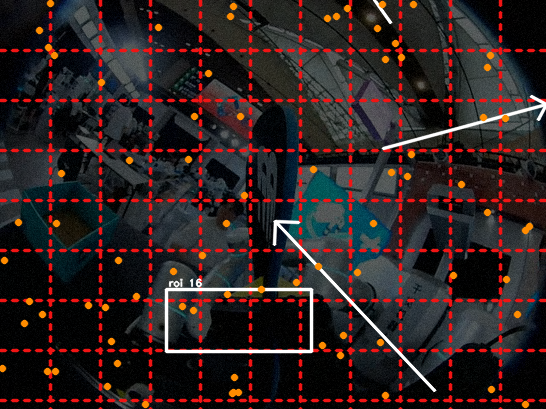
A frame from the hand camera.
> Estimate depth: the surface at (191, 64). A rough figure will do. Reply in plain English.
In camera coordinates, the surface at (191, 64) has a depth of 4.9 m.
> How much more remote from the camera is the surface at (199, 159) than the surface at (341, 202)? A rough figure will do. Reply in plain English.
The offset in depth of the surface at (199, 159) relative to the surface at (341, 202) is 4.7 m.
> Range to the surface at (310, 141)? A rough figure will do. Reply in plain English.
Seen from the camera, the surface at (310, 141) lies at a depth of 6.3 m.
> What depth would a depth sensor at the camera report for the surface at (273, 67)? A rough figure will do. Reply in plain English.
Looking through the camera, the surface at (273, 67) is about 4.9 m away.
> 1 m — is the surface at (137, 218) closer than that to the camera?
no
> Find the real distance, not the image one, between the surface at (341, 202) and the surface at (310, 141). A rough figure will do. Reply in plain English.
The direct distance between the surface at (341, 202) and the surface at (310, 141) works out to 5.5 m.
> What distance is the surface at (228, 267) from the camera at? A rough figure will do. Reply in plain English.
Seen from the camera, the surface at (228, 267) lies at a depth of 0.6 m.
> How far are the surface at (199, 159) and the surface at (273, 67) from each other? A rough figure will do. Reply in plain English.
From the surface at (199, 159) to the surface at (273, 67) it is 4.3 m.
